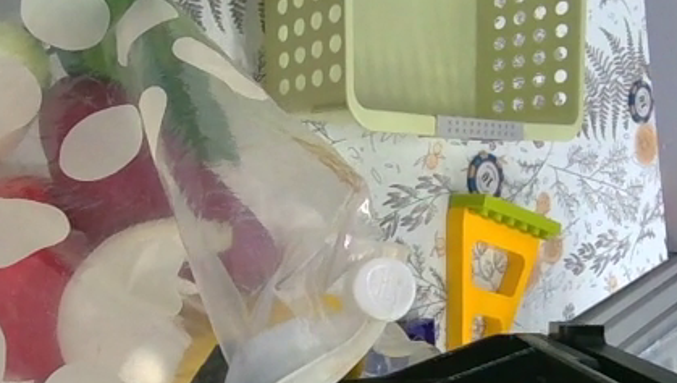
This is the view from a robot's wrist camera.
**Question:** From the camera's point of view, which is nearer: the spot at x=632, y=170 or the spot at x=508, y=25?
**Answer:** The spot at x=508, y=25

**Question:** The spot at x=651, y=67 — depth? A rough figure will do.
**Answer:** ~737 mm

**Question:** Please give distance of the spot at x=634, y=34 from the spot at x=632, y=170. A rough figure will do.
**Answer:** ~125 mm

